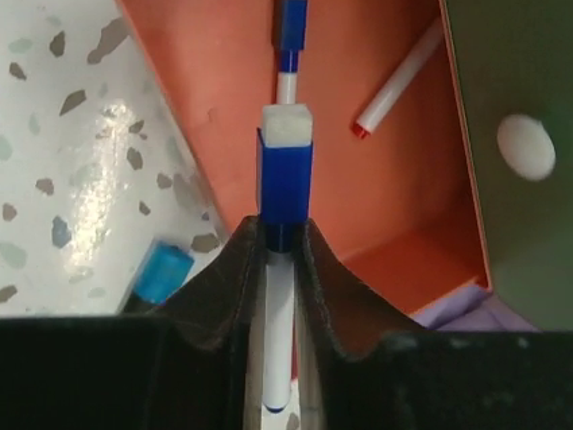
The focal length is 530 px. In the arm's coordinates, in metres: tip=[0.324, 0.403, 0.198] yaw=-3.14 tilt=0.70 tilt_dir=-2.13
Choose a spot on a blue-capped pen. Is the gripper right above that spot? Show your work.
Blue-capped pen: pixel (293, 37)
Spot straight below the gripper: (279, 229)
Offset right in the picture: about 0.045 m
Offset up in the picture: about 0.046 m
Picture right, in the arm's axes = (cos(yaw), sin(yaw)) = (cos(-3.14), sin(-3.14)) = (-1.000, -0.002)
Picture up, in the arm's axes = (-sin(yaw), cos(yaw)) = (0.002, -1.000)
Move = offset right * picture right + offset up * picture up = 0.045 * (-1.000, -0.002) + 0.046 * (0.002, -1.000) = (-0.045, -0.046) m
Goal = tip + move = (0.324, 0.403) + (-0.045, -0.046) = (0.279, 0.357) m
Length of the move = sqrt((-0.045)^2 + (-0.046)^2) = 0.064 m
Lined up (within 0.02 m)? 0.064 >= 0.02, so no
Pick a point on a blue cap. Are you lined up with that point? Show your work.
Blue cap: pixel (285, 171)
Spot straight below the gripper: (279, 229)
Offset right in the picture: about -0.003 m
Offset up in the picture: about 0.021 m
Picture right, in the arm's axes = (cos(yaw), sin(yaw)) = (cos(-3.14), sin(-3.14)) = (-1.000, -0.002)
Picture up, in the arm's axes = (-sin(yaw), cos(yaw)) = (0.002, -1.000)
Move = offset right * picture right + offset up * picture up = -0.003 * (-1.000, -0.002) + 0.021 * (0.002, -1.000) = (0.003, -0.021) m
Goal = tip + move = (0.324, 0.403) + (0.003, -0.021) = (0.327, 0.382) m
Length of the move = sqrt(0.003^2 + (-0.021)^2) = 0.021 m
Lined up (within 0.02 m)? 0.021 >= 0.02, so no
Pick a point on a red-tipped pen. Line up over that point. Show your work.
Red-tipped pen: pixel (387, 97)
Spot straight below the gripper: (279, 229)
Offset right in the picture: about 0.097 m
Offset up in the picture: about 0.015 m
Picture right, in the arm's axes = (cos(yaw), sin(yaw)) = (cos(-3.14), sin(-3.14)) = (-1.000, -0.002)
Picture up, in the arm's axes = (-sin(yaw), cos(yaw)) = (0.002, -1.000)
Move = offset right * picture right + offset up * picture up = 0.097 * (-1.000, -0.002) + 0.015 * (0.002, -1.000) = (-0.097, -0.015) m
Goal = tip + move = (0.324, 0.403) + (-0.097, -0.015) = (0.227, 0.388) m
Length of the move = sqrt((-0.097)^2 + (-0.015)^2) = 0.098 m
Lined up before the move (within 0.02 m)? 0.098 >= 0.02, so no
